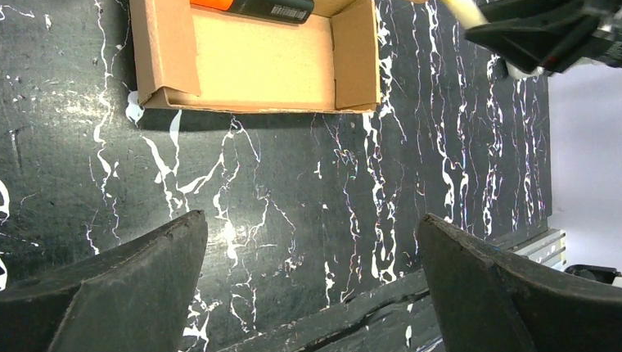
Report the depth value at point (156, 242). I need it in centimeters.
About 10.6 cm

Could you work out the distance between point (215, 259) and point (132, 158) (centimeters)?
About 9.3 cm

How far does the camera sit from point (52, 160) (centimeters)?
About 20.7 cm

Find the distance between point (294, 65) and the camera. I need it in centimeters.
About 30.9 cm

